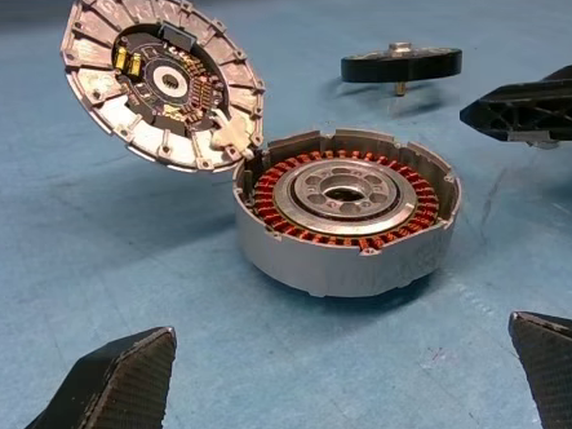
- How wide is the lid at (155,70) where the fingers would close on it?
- Looks like 9.0 cm.
